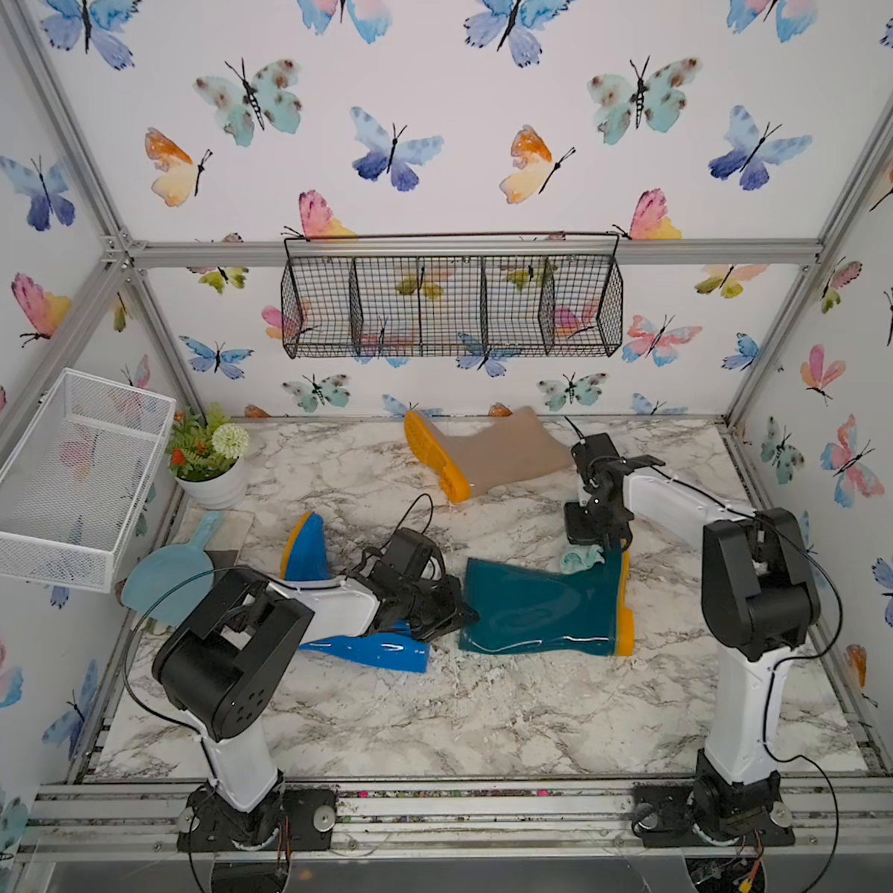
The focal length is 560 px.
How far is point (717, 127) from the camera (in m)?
0.829
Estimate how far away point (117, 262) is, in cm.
91.9
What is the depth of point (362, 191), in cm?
89.2
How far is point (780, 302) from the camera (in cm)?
103.8
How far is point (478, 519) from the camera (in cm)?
107.3
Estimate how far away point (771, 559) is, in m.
0.592
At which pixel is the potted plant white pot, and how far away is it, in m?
(223, 488), 1.020 m
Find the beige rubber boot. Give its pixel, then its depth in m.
(465, 468), 1.071 m
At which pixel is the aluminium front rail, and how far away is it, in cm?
(85, 821), 76.3 cm
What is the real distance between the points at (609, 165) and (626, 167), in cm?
2.8
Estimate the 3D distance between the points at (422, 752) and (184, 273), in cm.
89.1
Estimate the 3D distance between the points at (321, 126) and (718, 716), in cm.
94.9
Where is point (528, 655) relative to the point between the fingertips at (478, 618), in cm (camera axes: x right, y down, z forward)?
7.9, 5.6, -1.3
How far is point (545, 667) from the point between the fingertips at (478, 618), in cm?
12.8
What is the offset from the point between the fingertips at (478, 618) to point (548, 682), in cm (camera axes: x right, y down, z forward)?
10.7, 9.2, -3.2
